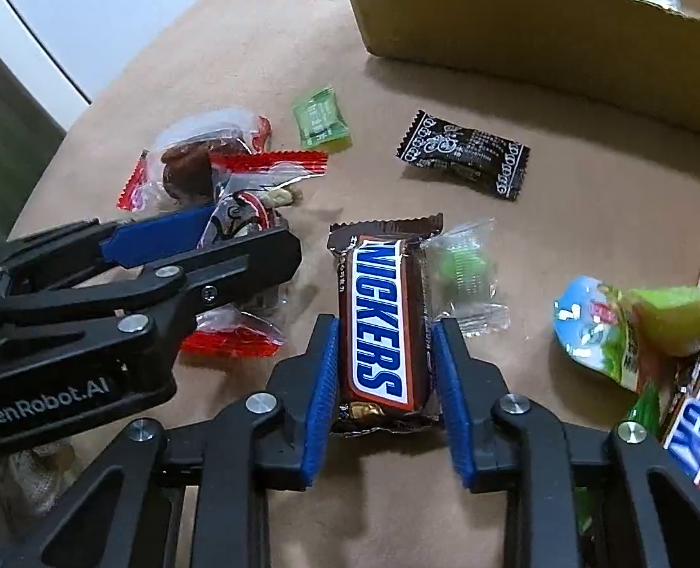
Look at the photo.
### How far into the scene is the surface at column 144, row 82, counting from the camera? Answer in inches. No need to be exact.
11 in

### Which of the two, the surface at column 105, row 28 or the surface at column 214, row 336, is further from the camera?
the surface at column 105, row 28

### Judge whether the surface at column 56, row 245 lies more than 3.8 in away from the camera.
yes

